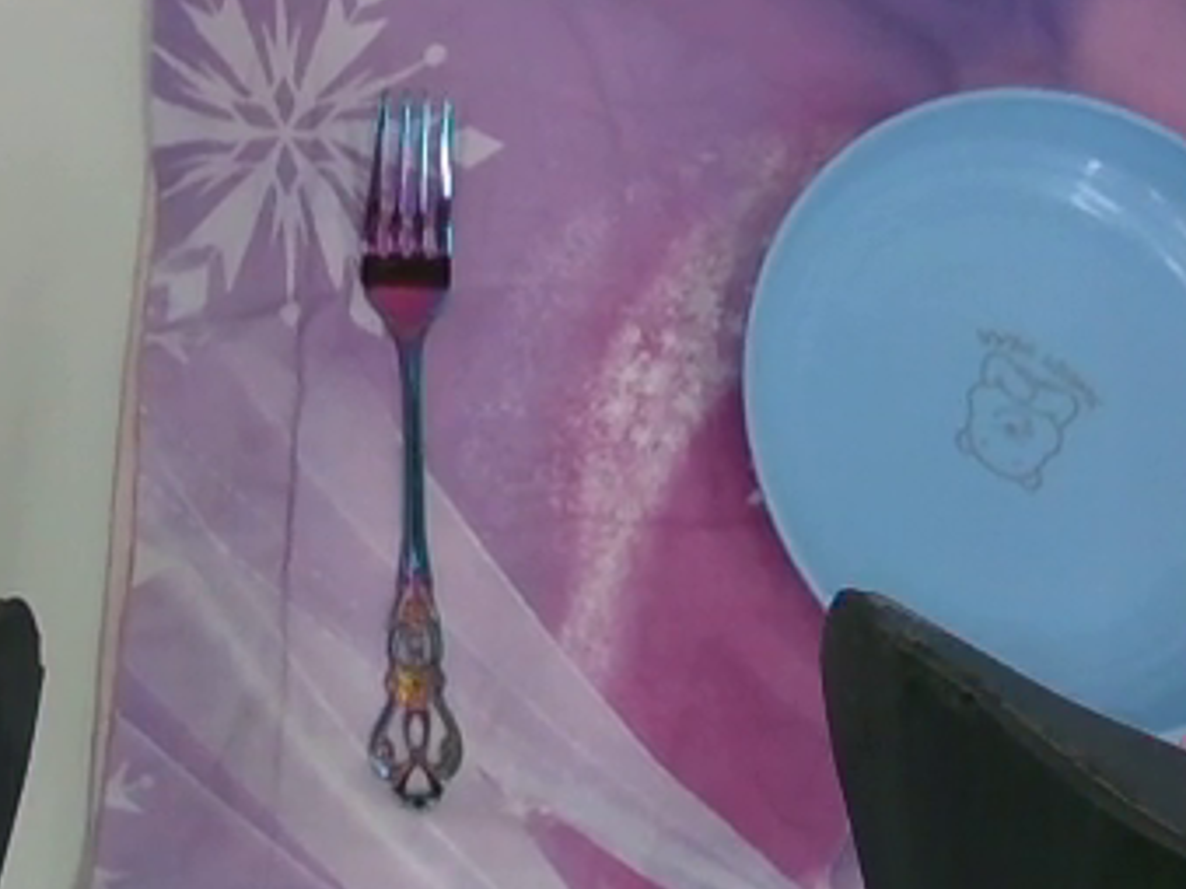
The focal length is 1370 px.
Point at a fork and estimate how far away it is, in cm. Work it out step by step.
Location: (411, 166)
Opposite edges: (406, 95), (417, 806)
Span in the image = √((417 - 406)² + (806 - 95)²) = 711 px
Real span ≈ 21.2 cm
Depth = focal length × real span / span in the image = 1370 × 21.2 / 711 = 40.8 cm
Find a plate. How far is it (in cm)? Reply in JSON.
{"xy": [1054, 393], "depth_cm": 42.4}
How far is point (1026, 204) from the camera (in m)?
0.436
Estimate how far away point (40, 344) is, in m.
0.391
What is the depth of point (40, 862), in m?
0.363
